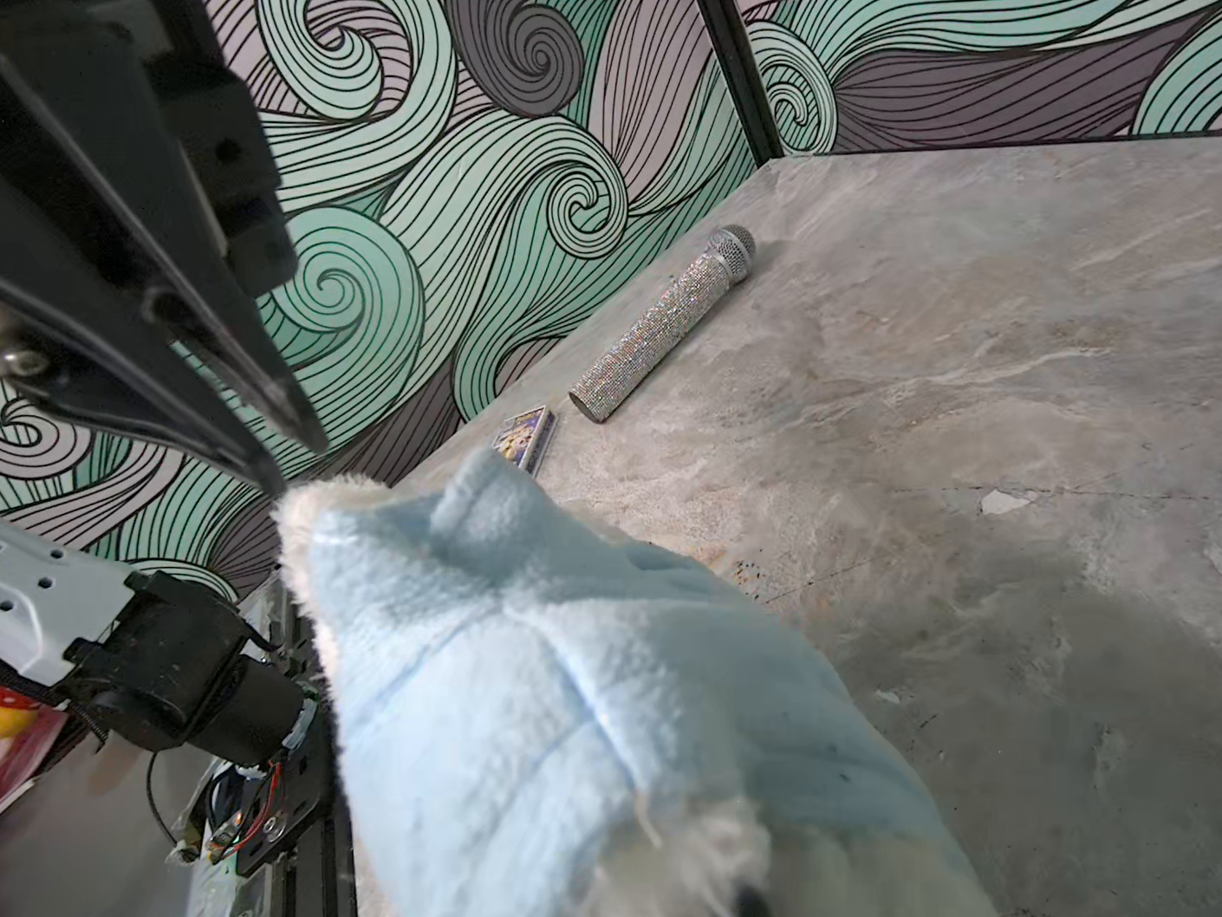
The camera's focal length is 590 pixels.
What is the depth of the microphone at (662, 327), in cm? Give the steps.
Physical span ≈ 22.8 cm
Opposite edges: (582, 413), (750, 234)
Span in pixels = √((750 - 582)² + (413 - 234)²) = 245 px
Distance = focal length · physical span / span in pixels = 590 · 22.8 / 245 = 54.9 cm
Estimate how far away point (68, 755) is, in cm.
64.9
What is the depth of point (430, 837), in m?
0.070
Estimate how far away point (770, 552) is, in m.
0.351
